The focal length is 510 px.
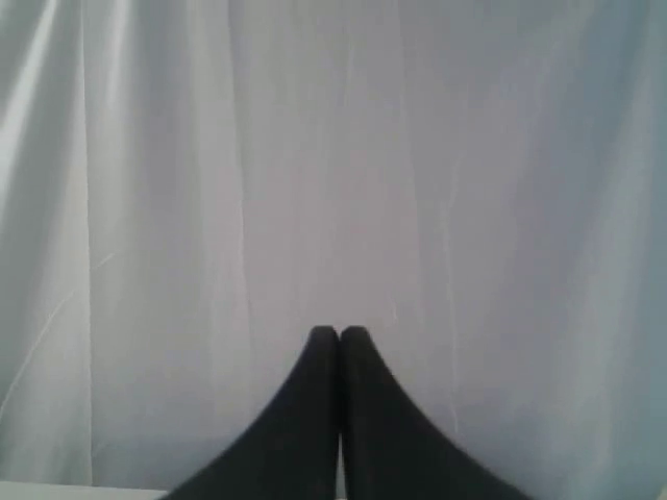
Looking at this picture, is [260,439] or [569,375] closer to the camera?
[260,439]

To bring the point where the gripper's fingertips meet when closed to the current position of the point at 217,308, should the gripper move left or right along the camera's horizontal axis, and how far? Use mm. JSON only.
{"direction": "left", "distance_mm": 137}

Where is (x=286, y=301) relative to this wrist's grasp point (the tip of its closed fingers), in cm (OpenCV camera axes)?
(-5.4, 5.5, 47.5)

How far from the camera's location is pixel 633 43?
1.751 ft

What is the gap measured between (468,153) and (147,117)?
0.37 m

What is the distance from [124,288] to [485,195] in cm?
43.7

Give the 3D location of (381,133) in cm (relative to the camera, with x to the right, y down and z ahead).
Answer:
(5.6, -10.3, 56.9)

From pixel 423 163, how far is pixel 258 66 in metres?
0.21

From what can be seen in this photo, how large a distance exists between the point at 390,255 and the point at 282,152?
0.17 meters

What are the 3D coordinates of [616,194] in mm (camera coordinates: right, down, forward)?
(302, -34, 550)

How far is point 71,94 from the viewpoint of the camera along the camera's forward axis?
0.61 meters

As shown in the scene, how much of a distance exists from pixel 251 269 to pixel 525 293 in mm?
309

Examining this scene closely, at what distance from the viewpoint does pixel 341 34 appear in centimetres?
56.6

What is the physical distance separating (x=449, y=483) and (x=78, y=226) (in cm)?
65.9

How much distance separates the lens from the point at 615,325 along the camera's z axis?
0.56 metres

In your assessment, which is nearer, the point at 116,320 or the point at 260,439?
the point at 260,439

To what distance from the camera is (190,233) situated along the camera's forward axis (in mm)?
608

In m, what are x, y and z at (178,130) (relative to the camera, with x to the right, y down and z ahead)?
(-0.178, -0.112, 0.601)

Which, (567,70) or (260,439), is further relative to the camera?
(567,70)

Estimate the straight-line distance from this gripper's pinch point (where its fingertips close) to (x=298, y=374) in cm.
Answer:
2.9

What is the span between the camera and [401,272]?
578 mm

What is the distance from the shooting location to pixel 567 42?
0.54m

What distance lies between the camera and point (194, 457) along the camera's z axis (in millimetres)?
634

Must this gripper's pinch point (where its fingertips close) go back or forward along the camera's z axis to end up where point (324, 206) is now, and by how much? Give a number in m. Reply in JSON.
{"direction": "forward", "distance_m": 0.462}

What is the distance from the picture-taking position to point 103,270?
24.70 inches
